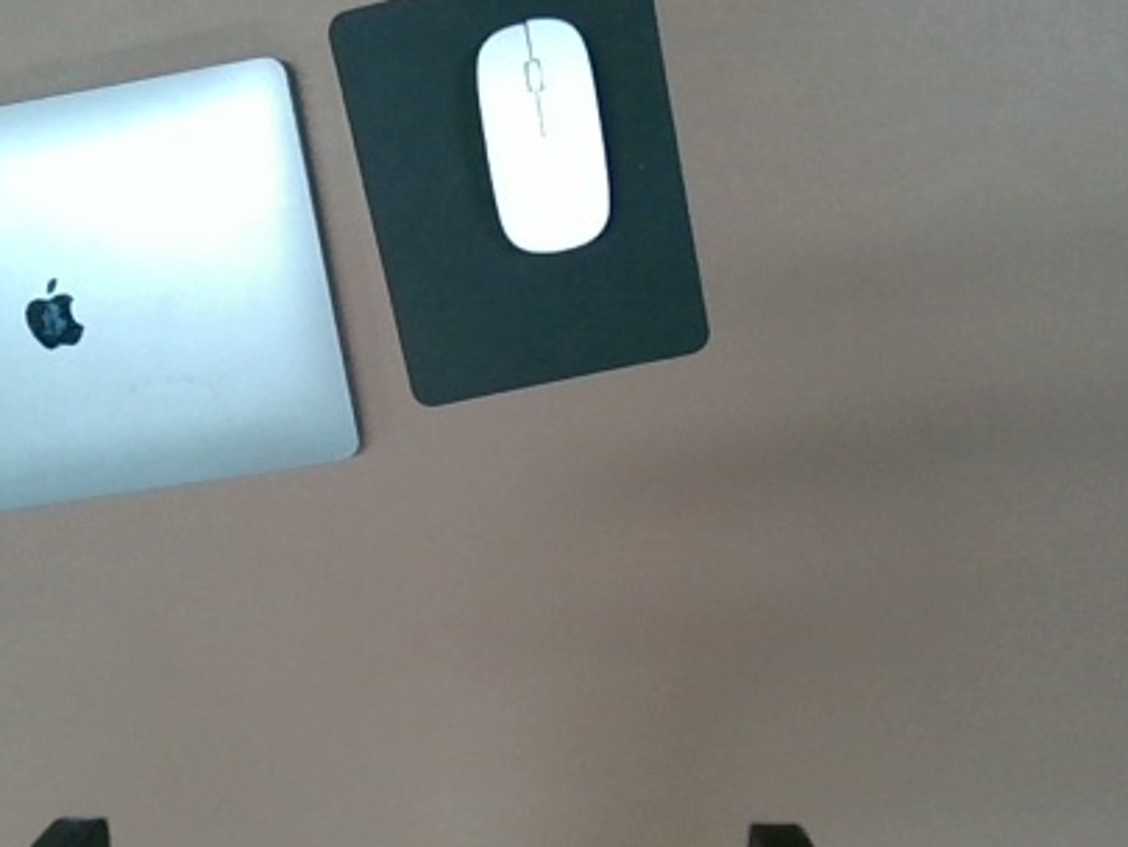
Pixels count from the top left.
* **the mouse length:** 11 centimeters
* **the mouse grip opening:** 6 centimeters
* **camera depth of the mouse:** 53 centimeters
